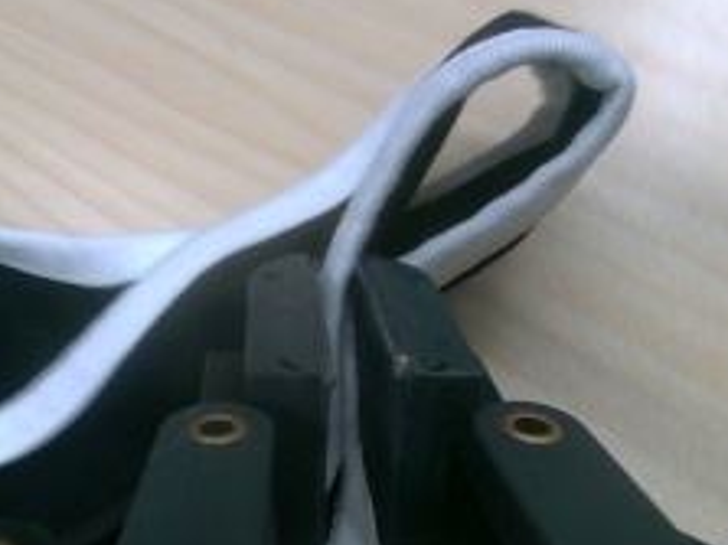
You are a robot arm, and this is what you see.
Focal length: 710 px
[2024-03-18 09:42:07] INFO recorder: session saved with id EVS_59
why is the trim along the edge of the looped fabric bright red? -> the trim isn't red, it's white.
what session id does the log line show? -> the session id in the log is EVS_59.
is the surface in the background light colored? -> yes, it's a pale surface with a wood-like grain.
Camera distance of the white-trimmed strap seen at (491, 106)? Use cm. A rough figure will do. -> 18
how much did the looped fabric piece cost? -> can't tell from the photo.
